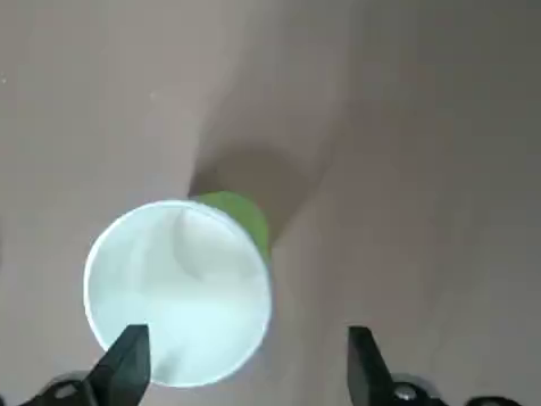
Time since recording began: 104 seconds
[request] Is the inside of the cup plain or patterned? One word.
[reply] Plain
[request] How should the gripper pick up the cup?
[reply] Center the open fingers around the cup and close them gently on its sides so it isn't crushed or tipped.
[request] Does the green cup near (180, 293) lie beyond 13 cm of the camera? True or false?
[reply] True.
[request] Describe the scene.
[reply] A cup with a white interior and a green outside is seen from above on a plain greyish surface. It casts a soft shadow away from the camera. Two black gripper fingers reach in from the bottom edge.
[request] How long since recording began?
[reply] It has been 104 seconds since recording began.
